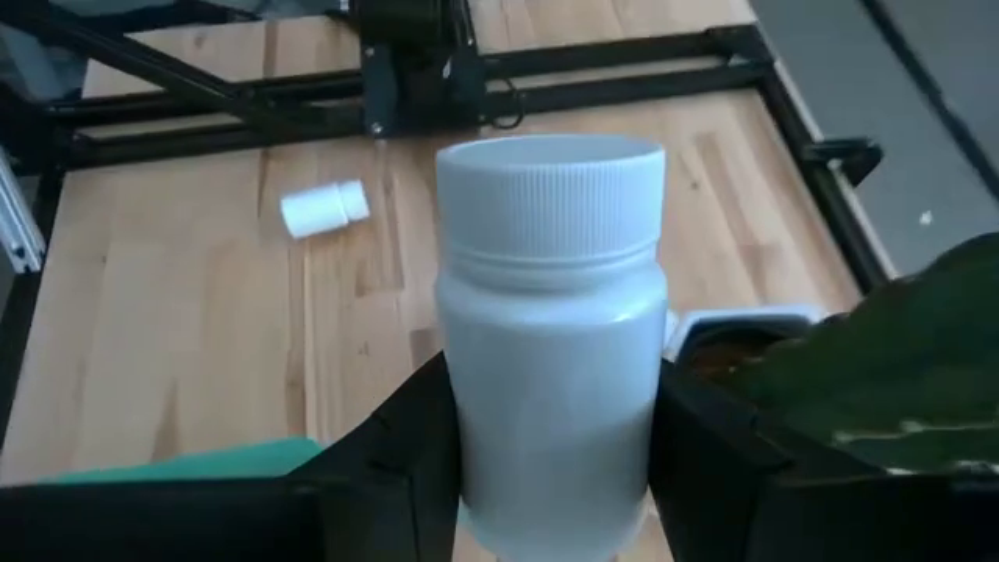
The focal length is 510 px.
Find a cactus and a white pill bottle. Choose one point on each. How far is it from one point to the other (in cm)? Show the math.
Cactus: pixel (890, 375), depth ≈ 17.1 cm
White pill bottle: pixel (550, 313), depth ≈ 7.1 cm
Difference across the image ≈ 12.8 cm
Depth difference = 17.1 − 7.1 = 10.0 cm
Distance = √(difference across the image² + depth difference²) = √(12.8² + 10.0²) = 16.2 cm
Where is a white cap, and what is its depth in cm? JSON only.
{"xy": [550, 178], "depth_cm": 6.5}
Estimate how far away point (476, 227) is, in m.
0.071
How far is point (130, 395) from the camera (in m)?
0.403
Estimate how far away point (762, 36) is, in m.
0.563
